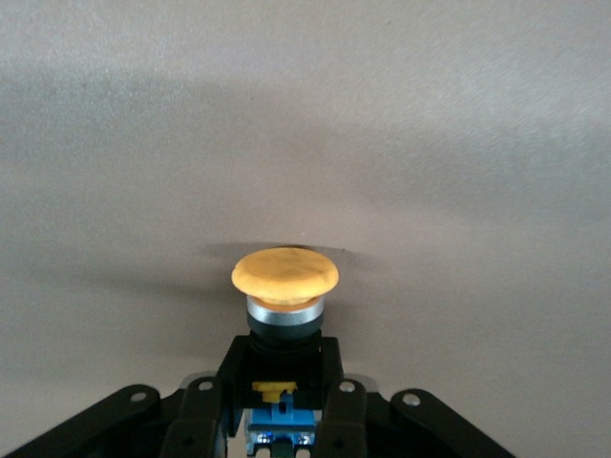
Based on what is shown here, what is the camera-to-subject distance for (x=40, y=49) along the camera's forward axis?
5.29 inches

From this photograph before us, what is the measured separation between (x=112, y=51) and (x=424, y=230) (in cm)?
13.8

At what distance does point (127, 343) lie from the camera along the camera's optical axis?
0.172 meters

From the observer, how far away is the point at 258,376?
13.4cm

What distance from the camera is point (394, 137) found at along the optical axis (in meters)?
0.142

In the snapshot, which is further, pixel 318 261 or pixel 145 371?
pixel 145 371

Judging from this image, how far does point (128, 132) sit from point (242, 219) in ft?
0.181

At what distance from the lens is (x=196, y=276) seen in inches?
6.32

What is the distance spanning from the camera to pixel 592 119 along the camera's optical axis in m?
0.138

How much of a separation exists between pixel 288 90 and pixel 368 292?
0.292 ft

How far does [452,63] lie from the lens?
0.437 ft

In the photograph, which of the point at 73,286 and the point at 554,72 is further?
the point at 73,286

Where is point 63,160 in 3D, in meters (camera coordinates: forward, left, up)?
(0.147, 0.098, 0.029)

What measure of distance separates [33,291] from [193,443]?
0.417 feet

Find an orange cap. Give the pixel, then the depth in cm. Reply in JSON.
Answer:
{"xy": [284, 274], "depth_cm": 12.9}

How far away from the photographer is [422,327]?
166 millimetres

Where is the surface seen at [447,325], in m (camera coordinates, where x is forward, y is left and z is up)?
(0.165, -0.062, -0.042)

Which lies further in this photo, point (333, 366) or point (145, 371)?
point (145, 371)
